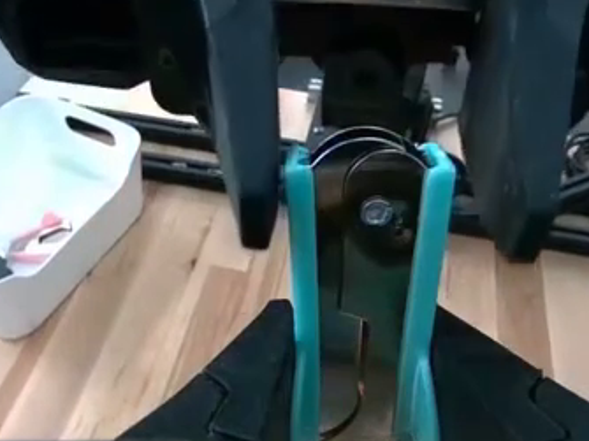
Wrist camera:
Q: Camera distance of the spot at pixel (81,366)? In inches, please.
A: The depth is 17.1 inches.
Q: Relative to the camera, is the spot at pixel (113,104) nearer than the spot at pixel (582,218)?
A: no
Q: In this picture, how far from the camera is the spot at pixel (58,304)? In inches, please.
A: Somewhere near 18.4 inches.
